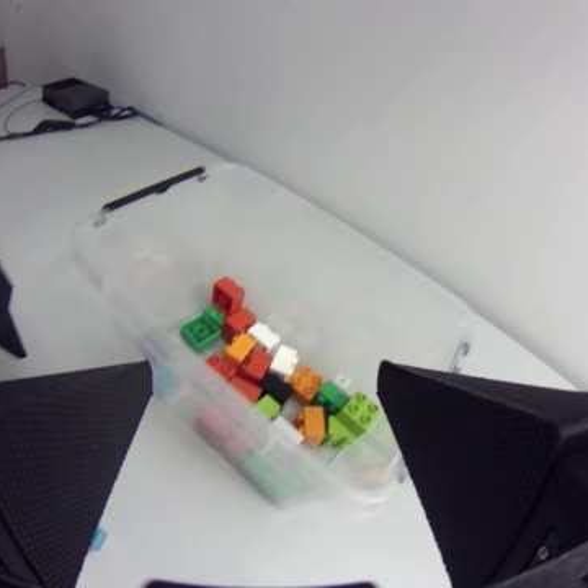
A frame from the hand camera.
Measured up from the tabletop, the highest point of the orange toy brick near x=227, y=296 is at 58mm.
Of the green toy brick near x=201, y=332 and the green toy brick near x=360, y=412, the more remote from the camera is the green toy brick near x=201, y=332.
